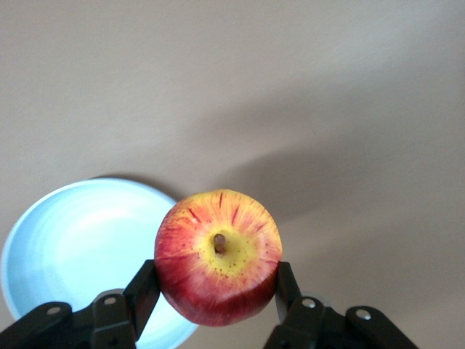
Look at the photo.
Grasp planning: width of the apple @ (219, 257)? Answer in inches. 2.6 inches.
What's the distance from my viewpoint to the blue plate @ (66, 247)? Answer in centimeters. 28.7 centimeters.
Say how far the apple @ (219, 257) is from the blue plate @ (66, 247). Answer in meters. 0.226 meters.
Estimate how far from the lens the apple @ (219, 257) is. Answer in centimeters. 13.7 centimeters.
